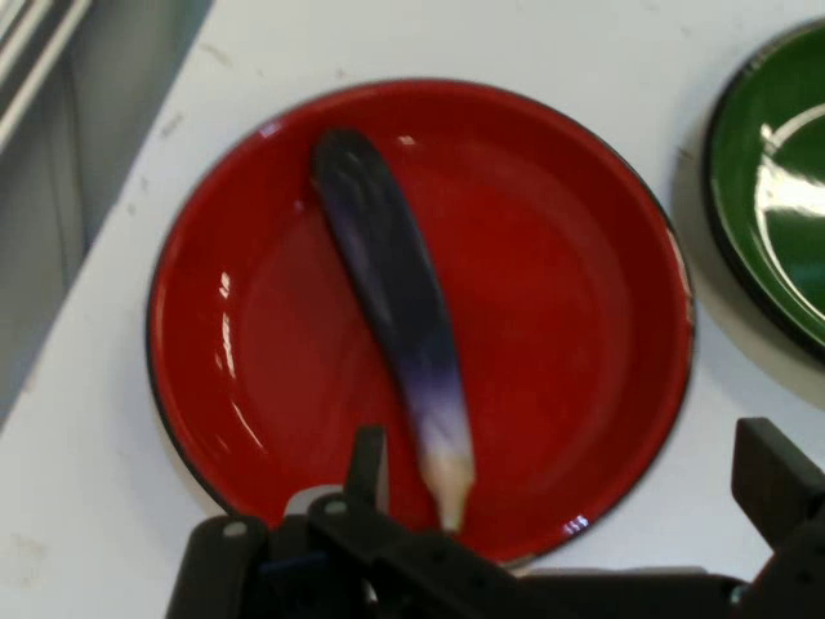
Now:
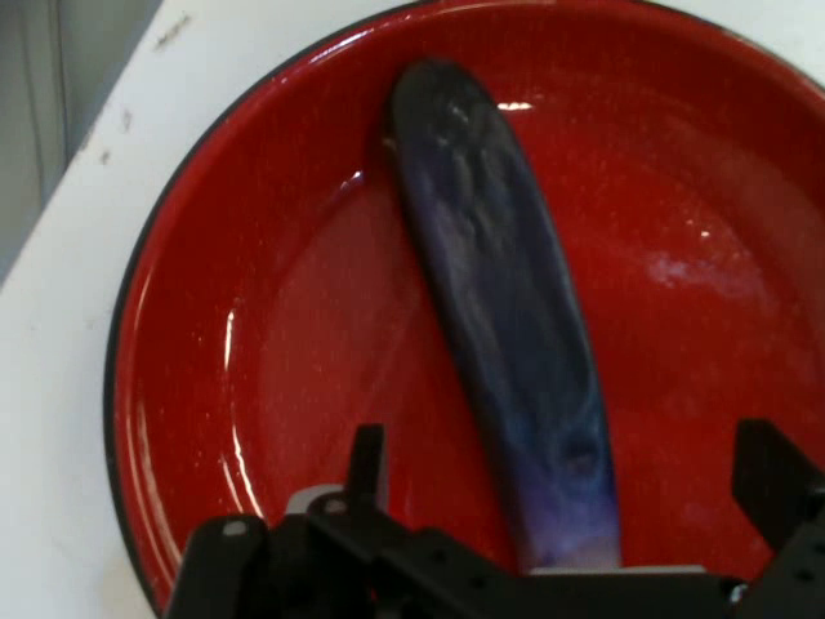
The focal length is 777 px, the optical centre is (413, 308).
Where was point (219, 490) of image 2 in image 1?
[219, 398]
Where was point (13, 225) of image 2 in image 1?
[43, 295]
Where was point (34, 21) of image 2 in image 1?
[57, 131]
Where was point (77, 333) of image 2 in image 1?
[121, 320]
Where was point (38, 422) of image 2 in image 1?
[98, 376]
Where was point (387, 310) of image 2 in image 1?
[322, 286]
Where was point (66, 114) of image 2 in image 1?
[83, 203]
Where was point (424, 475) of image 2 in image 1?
[350, 384]
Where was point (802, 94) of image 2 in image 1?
[564, 129]
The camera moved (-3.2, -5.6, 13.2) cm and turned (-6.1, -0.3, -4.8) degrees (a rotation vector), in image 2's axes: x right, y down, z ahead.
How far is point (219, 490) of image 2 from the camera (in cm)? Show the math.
In image 1: (219, 398)
Lens distortion: small
Corrected for the turn = (219, 398) rotated by (6.1, 0.3, 4.8) degrees = (221, 299)
Shift in y = 299 - 490 = -191 px
Pixels from centre = 299 - 308 = -9 px
Depth = (focal length * move down - pixels from centre * move ahead) / shift = (777 * (-5.6) - (-9) * 13.2) / (-191) = (-4351.2 - (-118.8)) / (-191) = -4232.4 / (-191) = 22.2 cm
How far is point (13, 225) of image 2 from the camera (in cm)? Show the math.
In image 1: (43, 295)
Lens distortion: small
Corrected for the turn = (43, 295) rotated by (6.1, 0.3, 4.8) degrees = (50, 181)
Shift in y = 181 - 225 = -44 px
Pixels from centre = 181 - 308 = -127 px
Depth = (focal length * move down - pixels from centre * move ahead) / shift = (777 * (-5.6) - (-127) * 13.2) / (-44) = (-4351.2 - (-1676.4)) / (-44) = -2674.8 / (-44) = 60.8 cm
